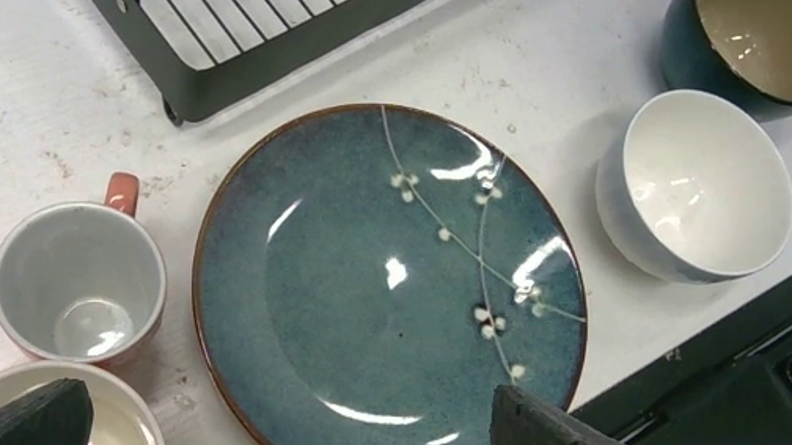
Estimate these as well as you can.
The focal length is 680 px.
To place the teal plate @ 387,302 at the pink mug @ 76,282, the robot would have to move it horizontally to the left in the image.
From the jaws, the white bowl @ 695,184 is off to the right as seen in the photo.
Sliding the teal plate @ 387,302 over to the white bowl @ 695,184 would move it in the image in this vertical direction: up.
